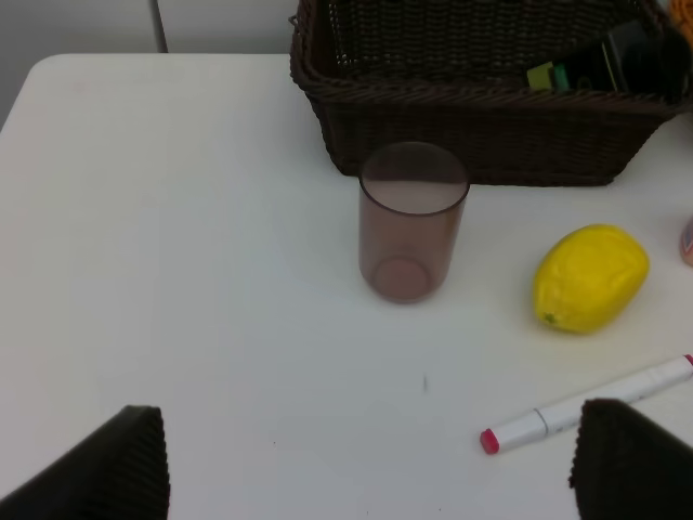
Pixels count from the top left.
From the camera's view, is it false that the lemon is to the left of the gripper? Yes
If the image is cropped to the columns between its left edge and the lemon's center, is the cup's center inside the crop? Yes
